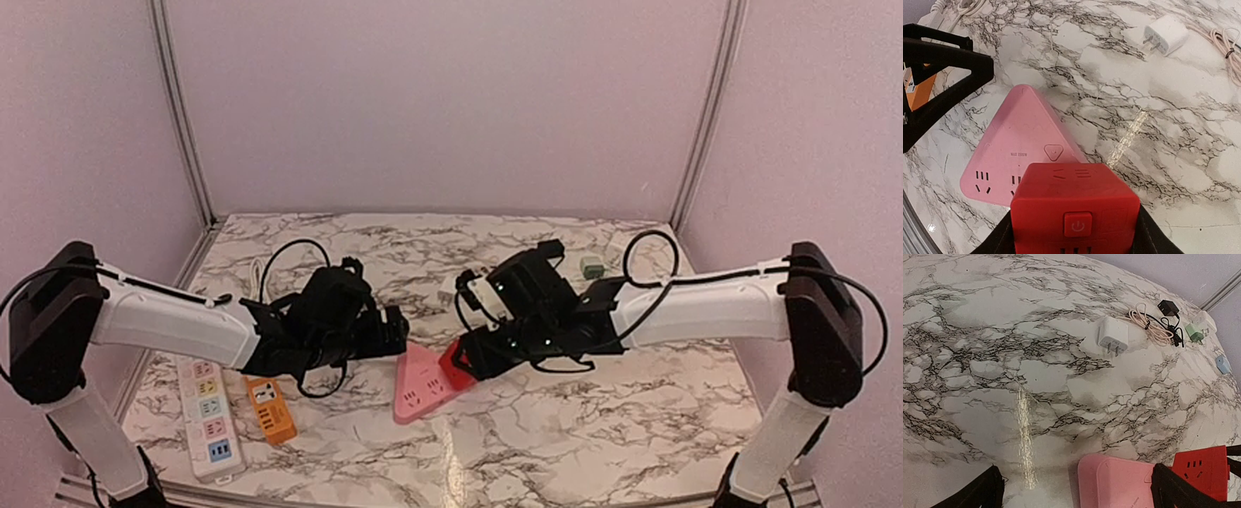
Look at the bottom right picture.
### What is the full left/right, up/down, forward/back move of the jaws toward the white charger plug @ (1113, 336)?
right 5.0 centimetres, up 5.0 centimetres and forward 17.7 centimetres

